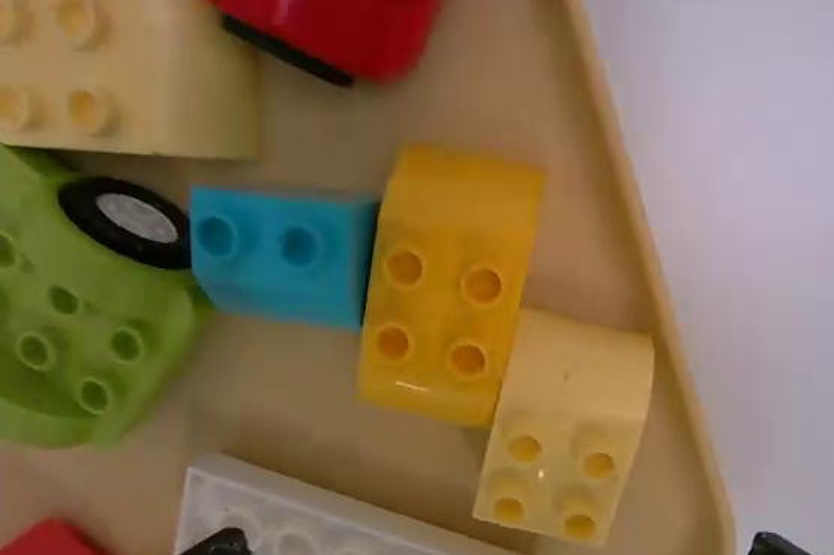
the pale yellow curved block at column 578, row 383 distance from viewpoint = 4.9 inches
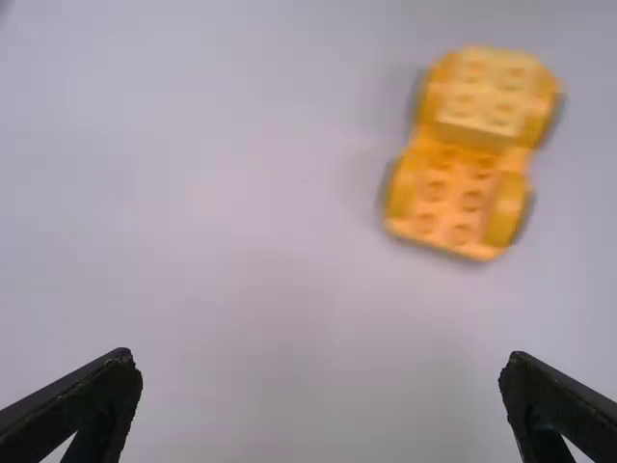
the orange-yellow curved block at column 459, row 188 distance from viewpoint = 6.8 inches
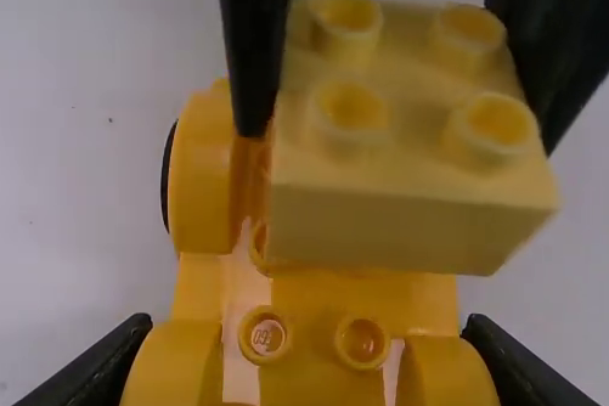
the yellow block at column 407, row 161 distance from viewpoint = 2.2 inches
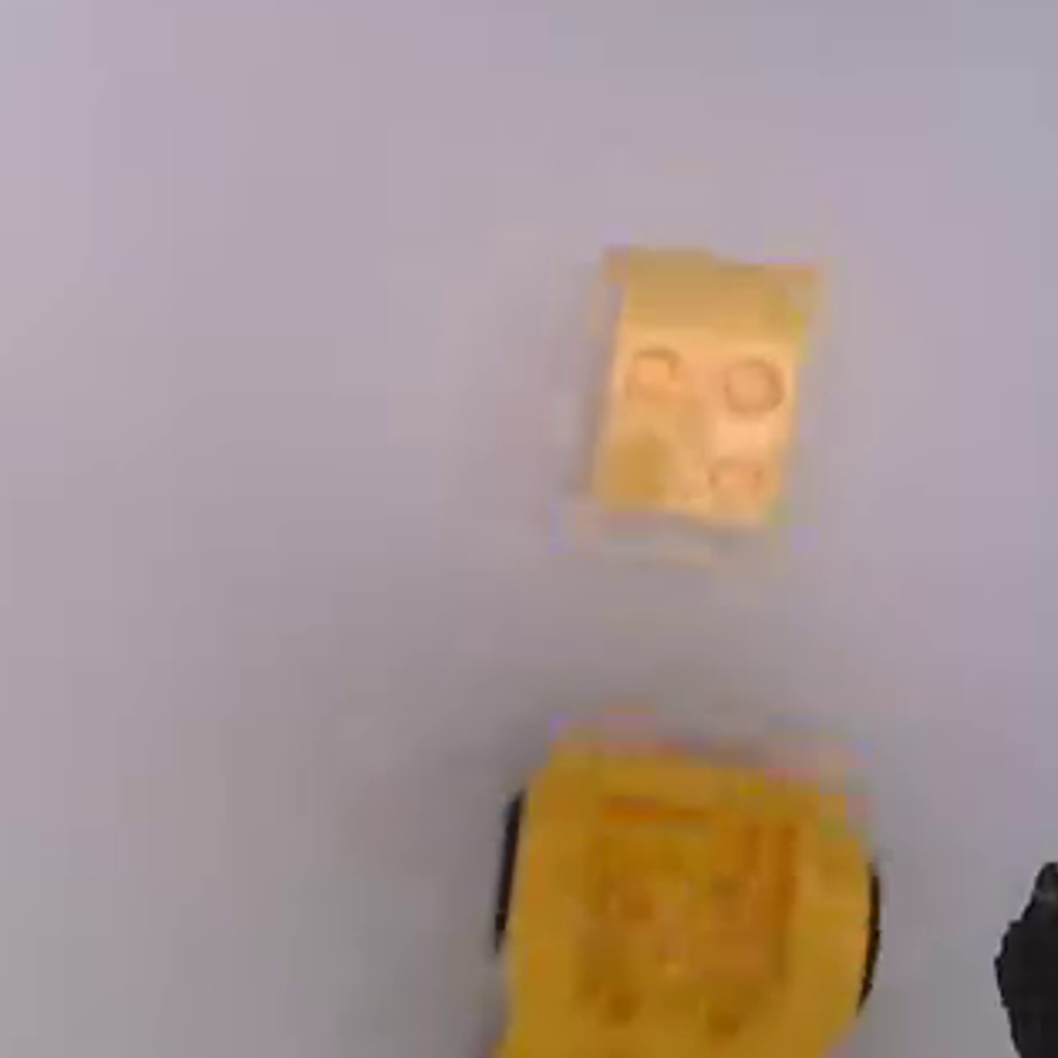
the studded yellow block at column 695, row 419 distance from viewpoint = 8.5 inches
